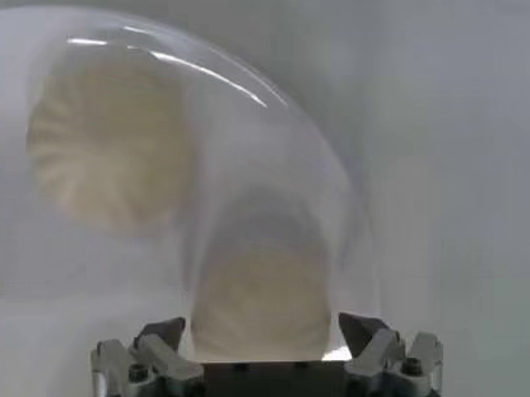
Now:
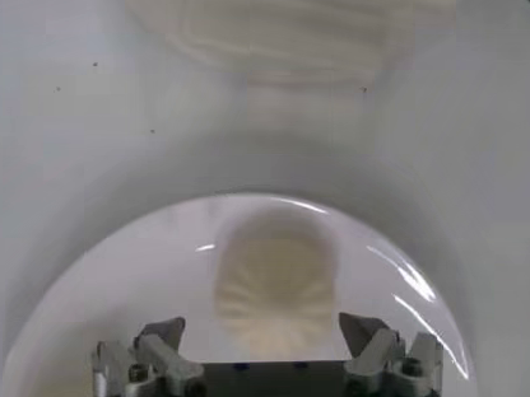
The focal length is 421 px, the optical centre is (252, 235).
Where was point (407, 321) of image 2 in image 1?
[289, 174]
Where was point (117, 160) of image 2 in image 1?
out of view
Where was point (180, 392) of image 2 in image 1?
on the gripper
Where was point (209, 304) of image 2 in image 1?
[36, 164]
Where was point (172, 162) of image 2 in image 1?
out of view
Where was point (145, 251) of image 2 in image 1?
out of view
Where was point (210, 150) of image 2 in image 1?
out of view
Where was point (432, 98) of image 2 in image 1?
out of view
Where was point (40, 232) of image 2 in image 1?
out of view
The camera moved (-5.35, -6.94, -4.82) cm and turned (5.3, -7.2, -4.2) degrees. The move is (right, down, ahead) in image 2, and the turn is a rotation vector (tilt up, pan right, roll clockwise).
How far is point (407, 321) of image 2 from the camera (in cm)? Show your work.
Same point in image 1: (289, 174)
Lens distortion: small
Corrected for the turn = (289, 174) rotated by (-5.3, 7.2, 4.2) degrees = (346, 217)
Parallax in y = 217 - 321 = -104 px
Pixels from centre = 217 - 235 = -18 px
Depth = (focal length × move down - pixels from centre × move ahead) / parallax = (421 × (-6.94) - (-18) × (-4.82)) / (-104) = (-2921.74 - 86.76) / (-104) = -3008.5 / (-104) = 28.9 cm
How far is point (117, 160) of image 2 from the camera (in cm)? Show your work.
Same point in image 1: out of view, so can't triangulate
Depth ≈ 28.4 cm
